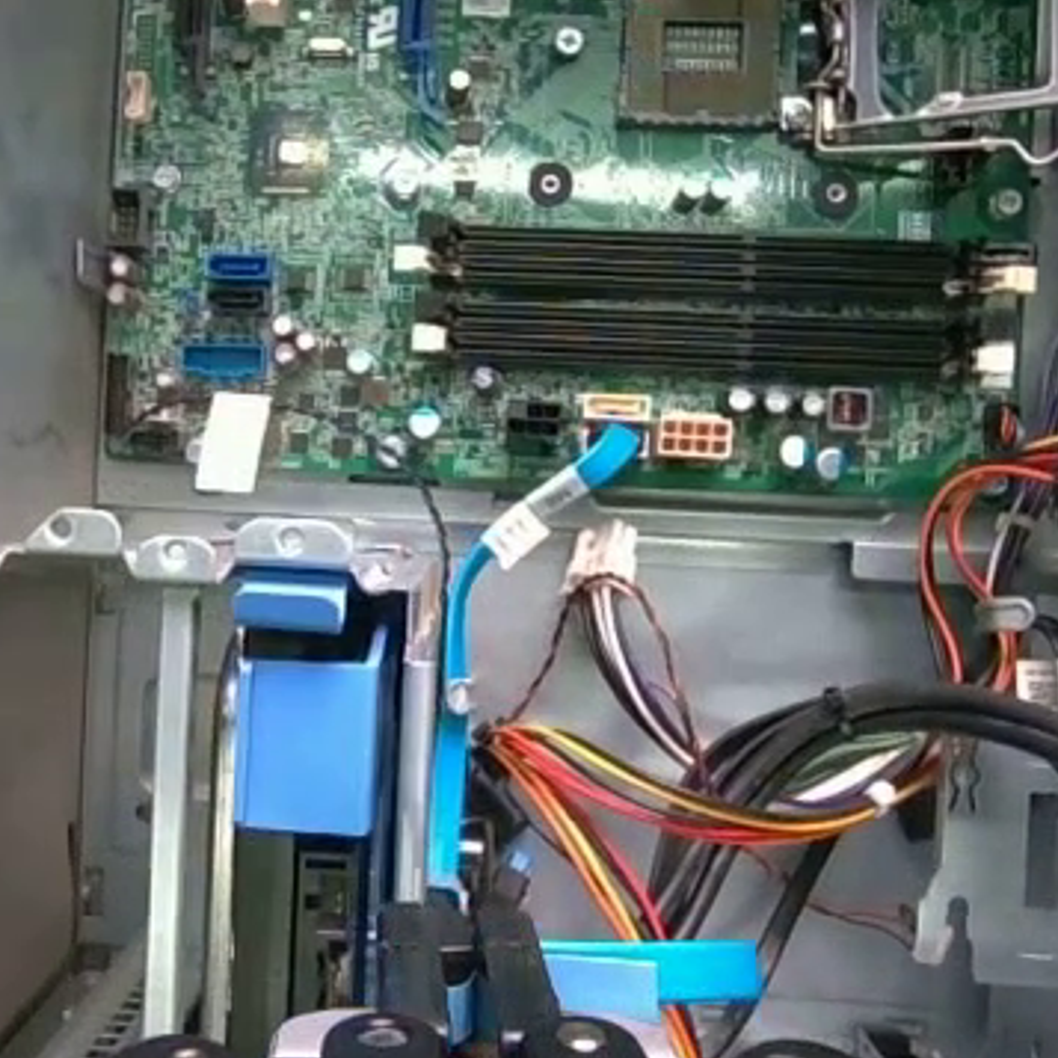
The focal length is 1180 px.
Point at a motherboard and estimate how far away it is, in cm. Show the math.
Location: (484, 191)
Edge pixels: (120, 107), (1017, 144)
Size in pixels = √((1017 − 120)² + (144 − 107)²) = 898 px
True size ≈ 23.1 cm
Distance = focal length × true size ÷ size in pixels = 1180 × 23.1 ÷ 898 = 30.4 cm
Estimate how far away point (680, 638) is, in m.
0.32
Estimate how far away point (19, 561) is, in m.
0.19
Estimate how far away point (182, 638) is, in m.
0.18
